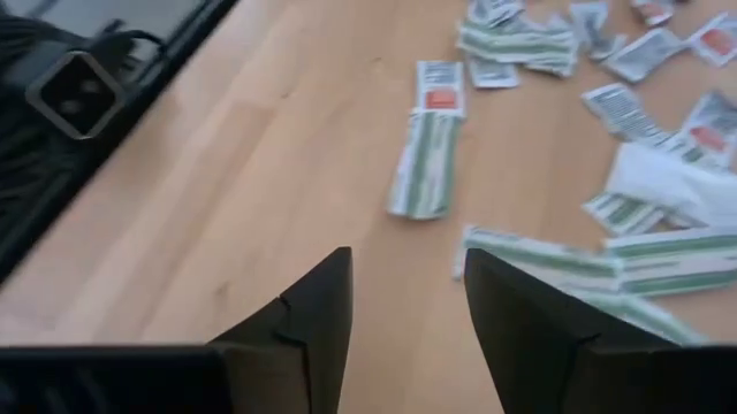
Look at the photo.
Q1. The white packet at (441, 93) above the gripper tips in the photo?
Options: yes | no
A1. yes

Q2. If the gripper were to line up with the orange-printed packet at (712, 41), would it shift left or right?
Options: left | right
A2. right

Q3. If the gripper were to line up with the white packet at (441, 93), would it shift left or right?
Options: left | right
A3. right

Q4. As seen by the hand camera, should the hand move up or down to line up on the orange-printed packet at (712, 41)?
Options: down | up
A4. up

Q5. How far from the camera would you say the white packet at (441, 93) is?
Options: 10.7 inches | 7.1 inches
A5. 10.7 inches

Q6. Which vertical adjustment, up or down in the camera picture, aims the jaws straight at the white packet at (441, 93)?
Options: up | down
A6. up

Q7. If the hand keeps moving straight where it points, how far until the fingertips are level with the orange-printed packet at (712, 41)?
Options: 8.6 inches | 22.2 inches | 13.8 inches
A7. 8.6 inches

